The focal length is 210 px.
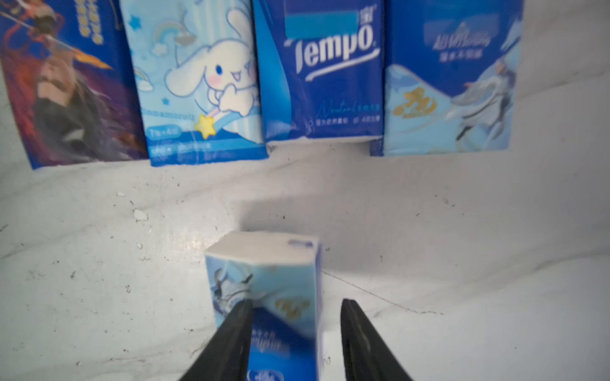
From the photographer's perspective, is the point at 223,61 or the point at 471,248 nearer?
the point at 223,61

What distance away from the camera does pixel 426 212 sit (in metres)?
0.124

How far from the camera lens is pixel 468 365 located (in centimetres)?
14.1

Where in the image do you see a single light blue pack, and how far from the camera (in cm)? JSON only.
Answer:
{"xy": [263, 277], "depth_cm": 8.9}

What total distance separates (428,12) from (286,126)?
66mm

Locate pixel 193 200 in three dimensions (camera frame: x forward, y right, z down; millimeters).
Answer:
(125, -61, 5)

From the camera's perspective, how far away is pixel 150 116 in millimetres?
88

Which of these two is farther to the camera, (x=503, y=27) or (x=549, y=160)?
(x=549, y=160)

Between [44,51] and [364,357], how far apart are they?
0.156 meters

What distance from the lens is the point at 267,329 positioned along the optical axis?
94mm

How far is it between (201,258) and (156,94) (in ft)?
0.288

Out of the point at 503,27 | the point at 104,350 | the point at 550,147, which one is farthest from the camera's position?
the point at 104,350

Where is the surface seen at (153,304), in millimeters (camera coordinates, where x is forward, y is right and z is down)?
(138, -93, 68)

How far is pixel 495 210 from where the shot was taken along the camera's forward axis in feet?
0.404

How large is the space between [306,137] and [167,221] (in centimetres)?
9.7

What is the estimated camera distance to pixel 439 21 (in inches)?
3.15

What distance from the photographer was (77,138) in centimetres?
8.9

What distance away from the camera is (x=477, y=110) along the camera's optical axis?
0.085 m
